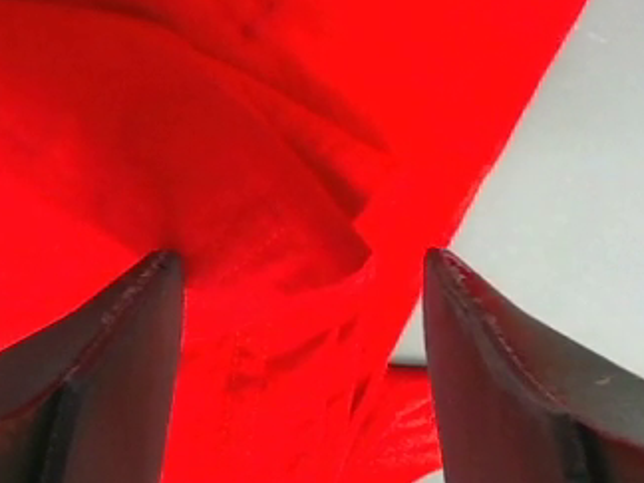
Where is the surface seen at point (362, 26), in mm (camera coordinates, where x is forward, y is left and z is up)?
(152, -8, 43)

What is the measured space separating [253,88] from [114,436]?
3.21 inches

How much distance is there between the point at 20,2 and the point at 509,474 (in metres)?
0.107

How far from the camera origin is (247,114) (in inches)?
5.81

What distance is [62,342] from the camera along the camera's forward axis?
98 mm

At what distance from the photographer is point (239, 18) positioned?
15.0cm

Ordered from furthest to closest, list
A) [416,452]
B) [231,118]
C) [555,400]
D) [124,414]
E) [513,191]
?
[416,452] → [513,191] → [231,118] → [124,414] → [555,400]

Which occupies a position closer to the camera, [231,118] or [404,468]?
[231,118]

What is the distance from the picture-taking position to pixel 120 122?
0.139 meters

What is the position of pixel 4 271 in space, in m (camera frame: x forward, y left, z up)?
(0.155, 0.064, -0.006)

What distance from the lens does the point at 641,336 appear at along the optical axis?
0.207 m

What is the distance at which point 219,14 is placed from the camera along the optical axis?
14.9 centimetres

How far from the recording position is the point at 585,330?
20.6cm

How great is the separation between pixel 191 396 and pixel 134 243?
2.22 inches

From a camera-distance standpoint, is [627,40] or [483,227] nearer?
[627,40]

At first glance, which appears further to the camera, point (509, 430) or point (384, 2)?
point (384, 2)

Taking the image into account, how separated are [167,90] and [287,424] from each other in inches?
3.59

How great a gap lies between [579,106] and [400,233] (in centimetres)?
4.8

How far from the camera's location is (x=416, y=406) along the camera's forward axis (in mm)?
212

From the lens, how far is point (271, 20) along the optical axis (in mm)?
151

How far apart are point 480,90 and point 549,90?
0.015 meters

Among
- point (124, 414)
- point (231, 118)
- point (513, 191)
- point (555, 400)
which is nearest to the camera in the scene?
point (555, 400)

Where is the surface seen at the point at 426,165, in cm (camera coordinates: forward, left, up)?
(17.2, -2.3, 1.7)
